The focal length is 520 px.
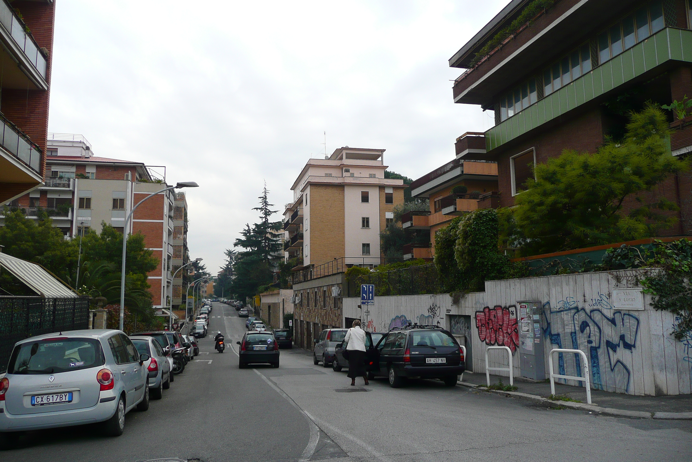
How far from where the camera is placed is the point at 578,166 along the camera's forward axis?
1466 cm

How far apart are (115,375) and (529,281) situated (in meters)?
10.0

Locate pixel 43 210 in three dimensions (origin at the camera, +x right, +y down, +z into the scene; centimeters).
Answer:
(-3221, -221, 5519)

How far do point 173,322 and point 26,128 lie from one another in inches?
2063

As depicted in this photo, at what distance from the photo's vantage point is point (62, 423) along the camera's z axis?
7266mm

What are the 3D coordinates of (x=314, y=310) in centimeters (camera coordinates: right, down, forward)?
(-282, 703, 4594)

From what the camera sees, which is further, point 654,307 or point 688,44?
point 688,44

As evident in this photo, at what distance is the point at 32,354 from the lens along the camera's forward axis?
7.72m

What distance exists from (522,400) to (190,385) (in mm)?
9999

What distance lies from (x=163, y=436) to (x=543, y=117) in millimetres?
19683

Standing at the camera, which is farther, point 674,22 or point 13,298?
point 674,22

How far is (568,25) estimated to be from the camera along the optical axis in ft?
65.9

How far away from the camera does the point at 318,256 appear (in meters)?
57.7

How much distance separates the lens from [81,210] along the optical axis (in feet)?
187

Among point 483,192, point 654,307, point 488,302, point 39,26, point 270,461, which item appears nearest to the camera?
point 270,461

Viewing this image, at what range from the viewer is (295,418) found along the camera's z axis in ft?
28.9

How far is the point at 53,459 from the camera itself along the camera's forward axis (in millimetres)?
6500

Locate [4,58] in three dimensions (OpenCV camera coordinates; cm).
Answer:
(-1030, -519, 1563)

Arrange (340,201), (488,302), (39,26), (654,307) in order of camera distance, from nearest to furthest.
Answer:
(654,307), (488,302), (39,26), (340,201)

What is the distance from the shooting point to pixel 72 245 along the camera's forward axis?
1517 inches

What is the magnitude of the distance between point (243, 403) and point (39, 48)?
1418 centimetres

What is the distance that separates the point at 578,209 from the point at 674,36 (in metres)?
7.02

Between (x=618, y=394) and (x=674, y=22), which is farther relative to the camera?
(x=674, y=22)
